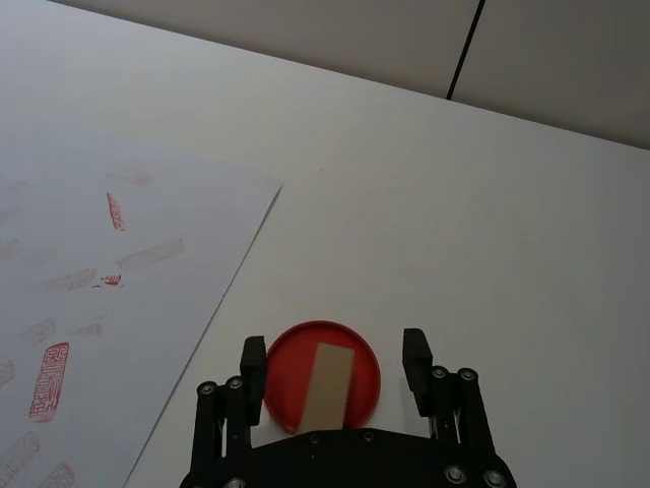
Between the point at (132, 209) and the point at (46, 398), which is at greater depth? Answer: point at (132, 209)
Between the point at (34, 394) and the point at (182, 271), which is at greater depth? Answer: point at (182, 271)
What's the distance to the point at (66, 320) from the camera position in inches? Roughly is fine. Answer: 9
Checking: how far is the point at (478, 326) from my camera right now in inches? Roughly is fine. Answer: 10
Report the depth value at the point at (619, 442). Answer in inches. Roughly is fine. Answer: 9
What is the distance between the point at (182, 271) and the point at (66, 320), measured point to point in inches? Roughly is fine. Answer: 3
